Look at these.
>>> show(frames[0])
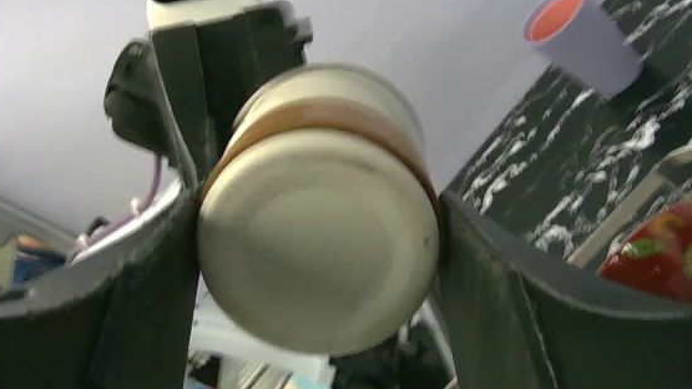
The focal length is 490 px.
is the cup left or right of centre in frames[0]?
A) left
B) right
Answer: B)
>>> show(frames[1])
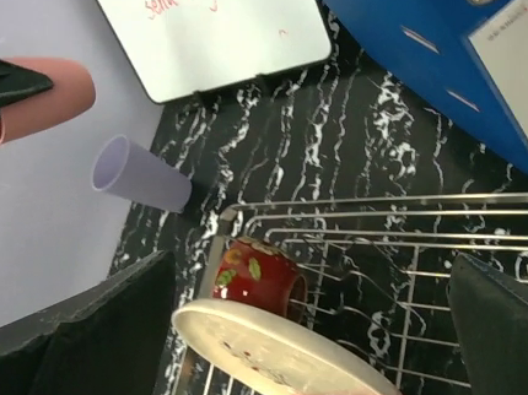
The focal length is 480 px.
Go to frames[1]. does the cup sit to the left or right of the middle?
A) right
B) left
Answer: B)
